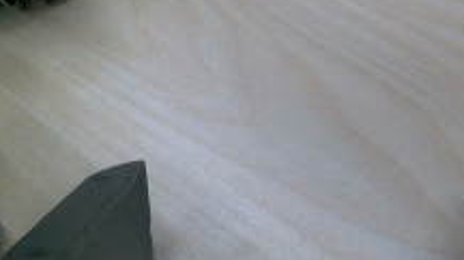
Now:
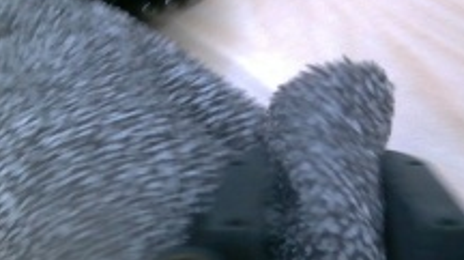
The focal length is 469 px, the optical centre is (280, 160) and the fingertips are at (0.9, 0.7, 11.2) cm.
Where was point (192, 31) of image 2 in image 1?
[53, 35]
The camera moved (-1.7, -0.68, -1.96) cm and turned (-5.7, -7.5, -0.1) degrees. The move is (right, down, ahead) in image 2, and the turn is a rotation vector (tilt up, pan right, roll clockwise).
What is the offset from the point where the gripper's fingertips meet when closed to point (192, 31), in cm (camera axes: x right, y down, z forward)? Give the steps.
Match in image 1: (53, 35)
Lens distortion: small
With the camera's turn undone = (53, 35) rotated by (5.7, 7.5, 0.1) degrees = (119, -9)
Parallax in x = 119 - 192 = -73 px
Pixels from centre = 119 - 280 = -161 px
Depth = (focal length × move right - pixels from centre × move ahead) / parallax = (469 × (-1.7) - (-161) × (-1.96)) / (-73) = (-797.3 - 315.56) / (-73) = -1112.86 / (-73) = 15.2 cm
Right of the camera = (x - centre x) × depth / focal length = (192 - 280) × 15.2 / 469 = -2.9 cm
Down from the camera = (y - centre y) × depth / focal length = (31 - 160) × 15.2 / 469 = -4.2 cm
Offset = (right, down, depth) - fingertips = (-2.9, -4.2, 15.2) - (0.9, 0.7, 11.2) = (-3.8, -4.9, 4.0) cm
Would closing now pinch that exact spot? no
